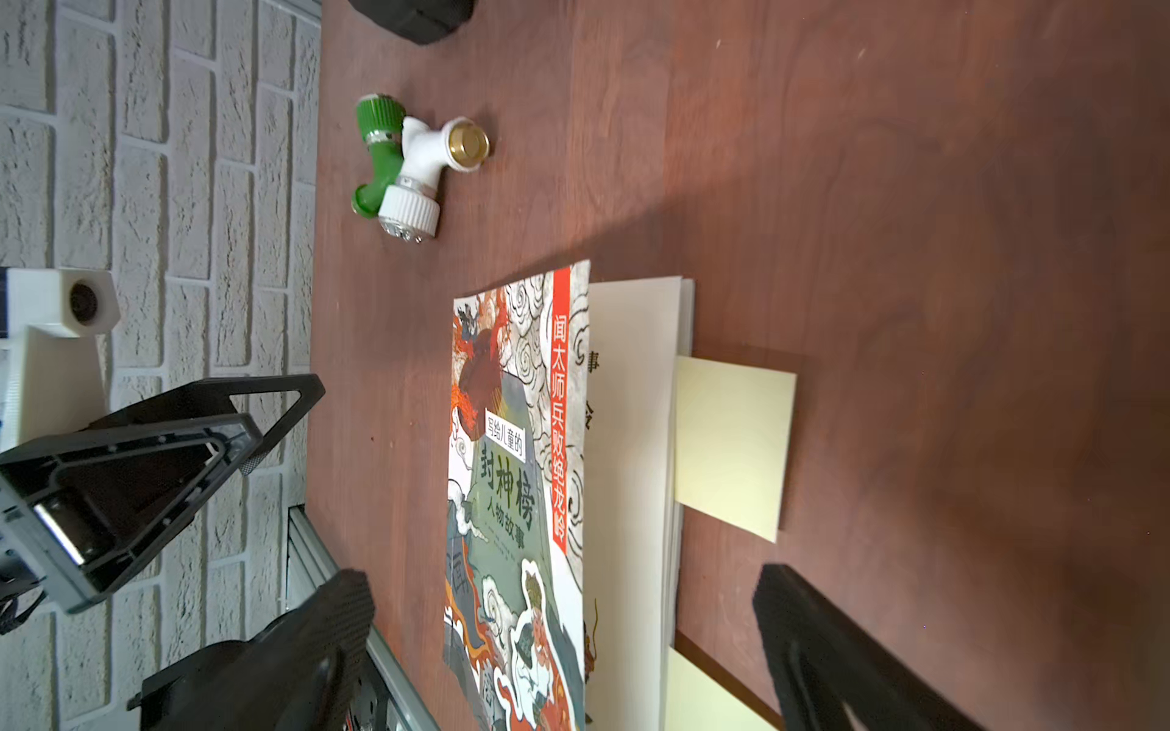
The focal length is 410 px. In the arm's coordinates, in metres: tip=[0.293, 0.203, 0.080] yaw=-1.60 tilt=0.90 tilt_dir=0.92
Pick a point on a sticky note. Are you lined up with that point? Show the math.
Sticky note: pixel (733, 402)
Spot straight below the gripper: (717, 515)
Gap right in the picture ≈ 0.005 m
Gap up in the picture ≈ 0.038 m
Picture right, in the arm's axes = (cos(yaw), sin(yaw)) = (cos(-1.60), sin(-1.60)) = (-0.029, -1.000)
Picture up, in the arm's axes = (-sin(yaw), cos(yaw)) = (1.000, -0.029)
Move = gap right × picture right + gap up × picture up = 0.005 × (-0.029, -1.000) + 0.038 × (1.000, -0.029) = (0.038, -0.006) m
Target = tip + move = (0.293, 0.203) + (0.038, -0.006) = (0.331, 0.197) m
Distance to move = √(0.038² + (-0.006)²) = 0.038 m
Lined up (within 0.02 m)? 0.038 ≥ 0.02, so no
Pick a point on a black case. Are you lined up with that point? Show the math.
Black case: pixel (416, 28)
Spot straight below the gripper: (717, 515)
Gap right in the picture ≈ -0.204 m
Gap up in the picture ≈ 0.263 m
Picture right, in the arm's axes = (cos(yaw), sin(yaw)) = (cos(-1.60), sin(-1.60)) = (-0.029, -1.000)
Picture up, in the arm's axes = (-sin(yaw), cos(yaw)) = (1.000, -0.029)
Move = gap right × picture right + gap up × picture up = -0.204 × (-0.029, -1.000) + 0.263 × (1.000, -0.029) = (0.269, 0.196) m
Target = tip + move = (0.293, 0.203) + (0.269, 0.196) = (0.562, 0.399) m
Distance to move = √(0.269² + 0.196²) = 0.333 m
Lined up (within 0.02 m)? 0.333 ≥ 0.02, so no
